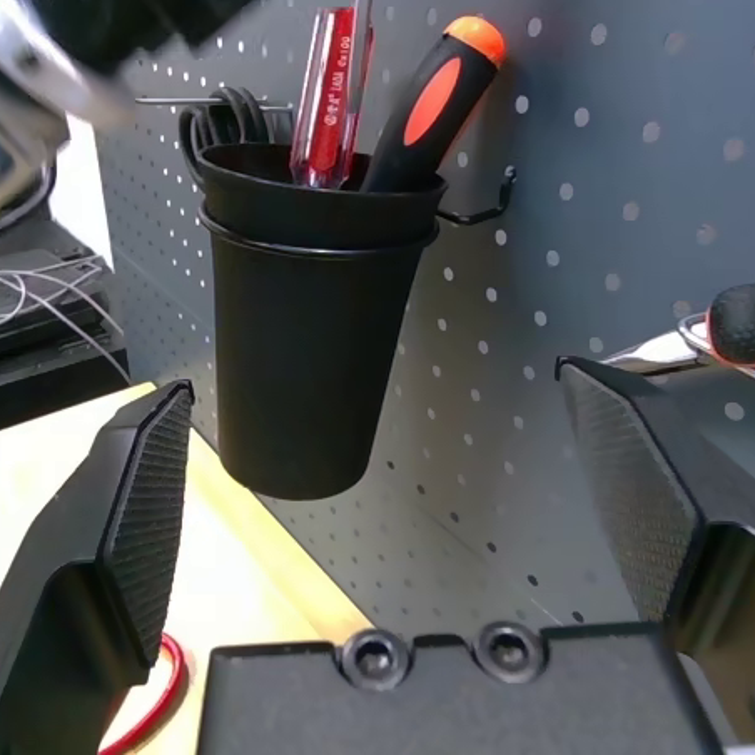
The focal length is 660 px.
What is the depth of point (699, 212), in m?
0.179
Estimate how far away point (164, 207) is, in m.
0.466
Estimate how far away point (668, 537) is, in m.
0.086
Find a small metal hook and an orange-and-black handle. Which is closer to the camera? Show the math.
Small metal hook: pixel (491, 212), depth ≈ 23.1 cm
Orange-and-black handle: pixel (458, 69), depth ≈ 19.6 cm
Comparison: 19.6 < 23.1
Closer to the camera: orange-and-black handle
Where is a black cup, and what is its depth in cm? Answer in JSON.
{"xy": [313, 266], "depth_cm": 18.7}
